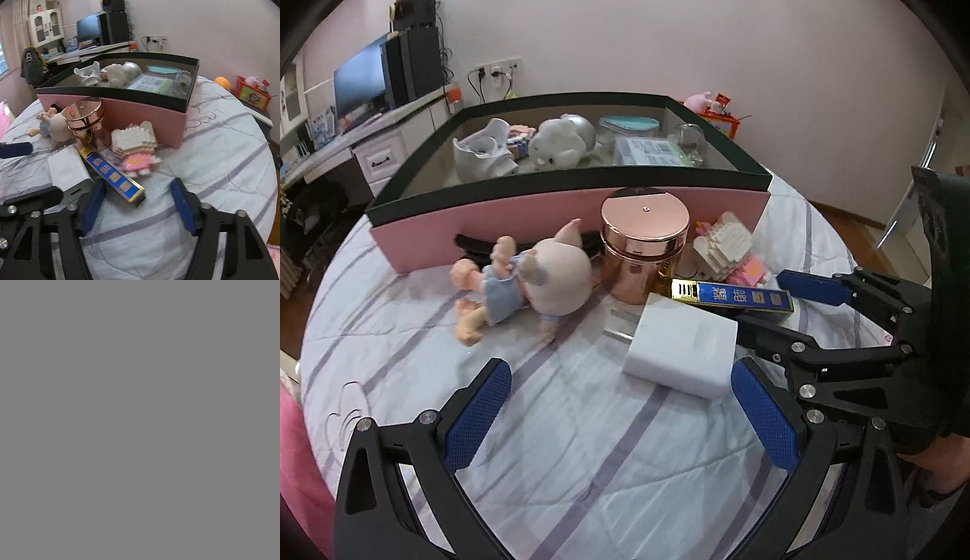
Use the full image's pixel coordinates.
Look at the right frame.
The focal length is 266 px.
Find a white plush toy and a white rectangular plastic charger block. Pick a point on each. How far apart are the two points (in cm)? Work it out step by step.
White plush toy: at (556, 144), depth ≈ 19.9 cm
White rectangular plastic charger block: at (684, 344), depth ≈ 11.5 cm
Offset in the image plane ≈ 16.8 cm
Depth offset = 19.9 − 11.5 = 8.4 cm
Distance = √(offset in the image plane² + depth offset²) = √(16.8² + 8.4²) = 18.8 cm
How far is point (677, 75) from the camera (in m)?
1.002
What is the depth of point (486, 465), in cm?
8.6
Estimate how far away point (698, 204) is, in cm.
15.8
